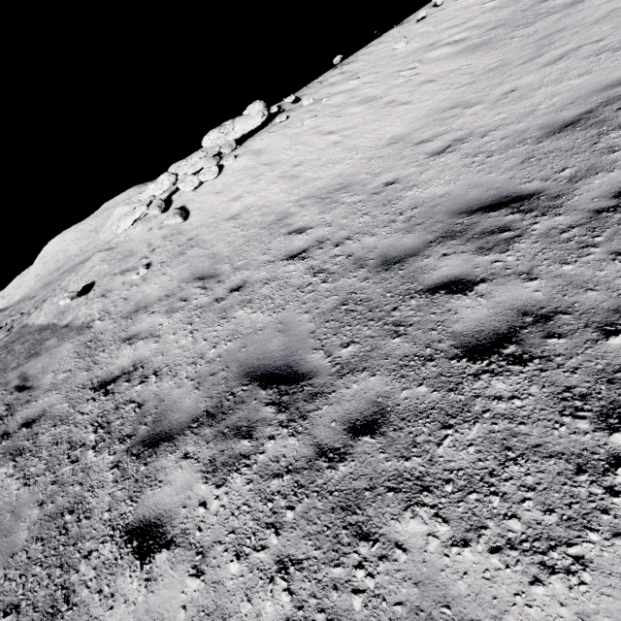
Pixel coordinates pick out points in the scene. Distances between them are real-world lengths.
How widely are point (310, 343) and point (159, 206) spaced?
10.3m

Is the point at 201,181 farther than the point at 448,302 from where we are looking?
Yes

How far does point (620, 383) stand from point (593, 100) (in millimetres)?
6337

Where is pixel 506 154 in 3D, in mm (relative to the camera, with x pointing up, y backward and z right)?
(2866, -5715, 3599)

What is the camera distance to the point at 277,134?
498 inches

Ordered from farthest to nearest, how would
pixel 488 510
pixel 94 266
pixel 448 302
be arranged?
1. pixel 94 266
2. pixel 448 302
3. pixel 488 510

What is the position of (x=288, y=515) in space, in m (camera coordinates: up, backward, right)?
(-1.65, -2.50, -0.18)

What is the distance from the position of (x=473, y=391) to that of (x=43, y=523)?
16.1ft

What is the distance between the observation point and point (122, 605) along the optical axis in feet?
8.34

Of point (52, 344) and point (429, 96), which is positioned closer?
point (52, 344)

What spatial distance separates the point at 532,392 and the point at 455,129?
745cm

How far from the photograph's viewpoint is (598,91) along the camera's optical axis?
584 centimetres

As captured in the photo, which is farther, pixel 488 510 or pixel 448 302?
pixel 448 302

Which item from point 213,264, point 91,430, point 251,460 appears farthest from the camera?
point 213,264

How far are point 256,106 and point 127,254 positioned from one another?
907 centimetres

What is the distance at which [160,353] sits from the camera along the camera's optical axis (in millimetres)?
5453

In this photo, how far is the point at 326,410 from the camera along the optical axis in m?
3.11

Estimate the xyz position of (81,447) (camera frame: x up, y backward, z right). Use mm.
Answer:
(-1960, -4434, -3263)

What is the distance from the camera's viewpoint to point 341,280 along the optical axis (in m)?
4.97

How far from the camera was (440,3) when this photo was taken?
16.0m

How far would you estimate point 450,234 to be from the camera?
4641 mm

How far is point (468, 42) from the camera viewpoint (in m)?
11.9

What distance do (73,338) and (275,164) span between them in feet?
26.0
